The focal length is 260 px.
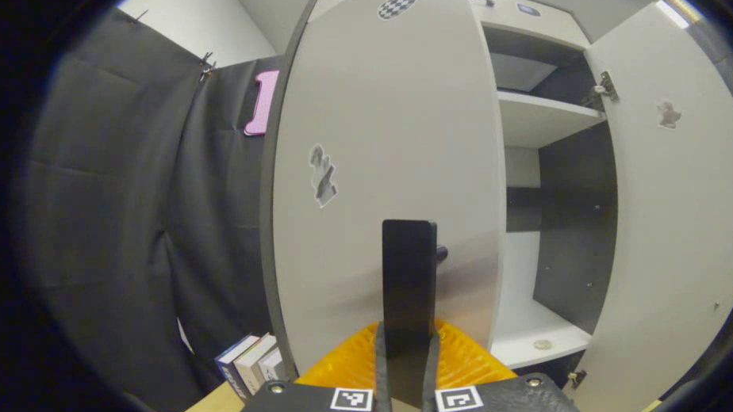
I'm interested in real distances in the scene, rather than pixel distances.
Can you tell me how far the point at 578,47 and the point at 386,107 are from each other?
31.2 centimetres

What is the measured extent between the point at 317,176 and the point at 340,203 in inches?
1.22

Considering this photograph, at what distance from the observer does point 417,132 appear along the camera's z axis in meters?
0.17

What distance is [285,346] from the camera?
0.20 meters

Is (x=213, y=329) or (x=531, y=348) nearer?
(x=531, y=348)

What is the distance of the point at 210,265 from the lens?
58.3cm

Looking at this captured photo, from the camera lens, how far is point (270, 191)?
202mm

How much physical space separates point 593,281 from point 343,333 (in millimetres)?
302

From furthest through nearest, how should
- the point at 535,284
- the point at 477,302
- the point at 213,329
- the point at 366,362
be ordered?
the point at 213,329 > the point at 535,284 > the point at 477,302 > the point at 366,362

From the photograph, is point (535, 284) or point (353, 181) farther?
point (535, 284)

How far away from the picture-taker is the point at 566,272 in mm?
274

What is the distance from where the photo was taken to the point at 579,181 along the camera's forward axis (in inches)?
10.20

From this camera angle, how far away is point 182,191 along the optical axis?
0.58 m

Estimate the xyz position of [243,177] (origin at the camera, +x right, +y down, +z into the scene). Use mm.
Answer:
(-330, -83, 615)

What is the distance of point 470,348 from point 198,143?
0.80 metres

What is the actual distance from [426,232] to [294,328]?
162 millimetres

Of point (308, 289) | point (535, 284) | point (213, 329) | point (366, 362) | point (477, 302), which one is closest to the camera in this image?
point (366, 362)

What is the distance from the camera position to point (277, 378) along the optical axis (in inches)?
10.29

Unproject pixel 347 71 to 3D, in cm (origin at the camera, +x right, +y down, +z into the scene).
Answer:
(-2.1, -13.1, 19.0)

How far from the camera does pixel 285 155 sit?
20.2 centimetres

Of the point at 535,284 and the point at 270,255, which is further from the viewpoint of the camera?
the point at 535,284

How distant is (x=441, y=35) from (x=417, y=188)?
161 millimetres

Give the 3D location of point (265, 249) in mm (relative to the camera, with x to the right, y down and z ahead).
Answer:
(-87, 41, 203)
